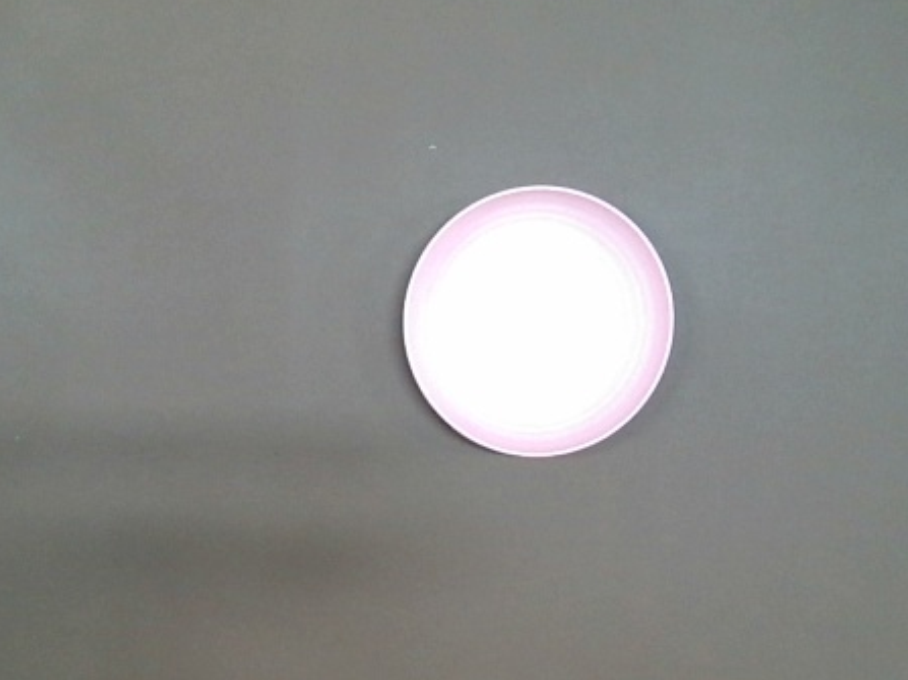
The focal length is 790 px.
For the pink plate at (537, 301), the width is 19.6 cm.
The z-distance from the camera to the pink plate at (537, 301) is 58.4 cm.
